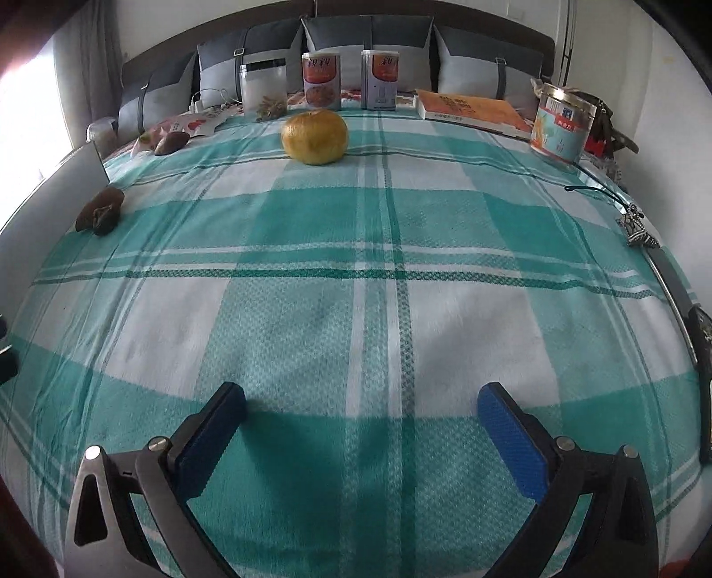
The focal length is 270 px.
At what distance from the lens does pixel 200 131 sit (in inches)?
13.58

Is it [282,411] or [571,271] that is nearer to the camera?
[282,411]

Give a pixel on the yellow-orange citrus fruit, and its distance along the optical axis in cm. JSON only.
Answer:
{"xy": [314, 136], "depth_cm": 20.9}

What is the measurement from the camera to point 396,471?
9.0 cm

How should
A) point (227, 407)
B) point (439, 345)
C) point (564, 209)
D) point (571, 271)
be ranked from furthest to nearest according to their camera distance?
1. point (564, 209)
2. point (571, 271)
3. point (439, 345)
4. point (227, 407)

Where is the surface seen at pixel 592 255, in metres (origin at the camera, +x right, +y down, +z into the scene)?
(0.197, -0.043, 0.167)

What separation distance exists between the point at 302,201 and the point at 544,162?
1.142 ft

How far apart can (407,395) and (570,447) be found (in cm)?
6.9

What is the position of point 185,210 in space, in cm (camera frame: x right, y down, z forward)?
(-15.8, -8.7, 20.1)

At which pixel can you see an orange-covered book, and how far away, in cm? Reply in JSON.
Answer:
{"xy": [476, 109], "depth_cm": 36.5}

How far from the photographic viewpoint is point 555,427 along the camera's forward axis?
9.4 cm

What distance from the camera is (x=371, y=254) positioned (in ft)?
0.524

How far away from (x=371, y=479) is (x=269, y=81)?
1.759ft

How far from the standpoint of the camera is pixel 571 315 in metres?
0.132

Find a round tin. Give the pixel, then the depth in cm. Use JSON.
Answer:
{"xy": [561, 129], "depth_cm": 24.6}

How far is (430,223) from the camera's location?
0.179m

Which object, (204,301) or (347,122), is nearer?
(204,301)

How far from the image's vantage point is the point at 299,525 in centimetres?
7.6

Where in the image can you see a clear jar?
[263,84]

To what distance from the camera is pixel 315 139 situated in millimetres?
211

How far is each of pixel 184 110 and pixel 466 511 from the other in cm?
163.6
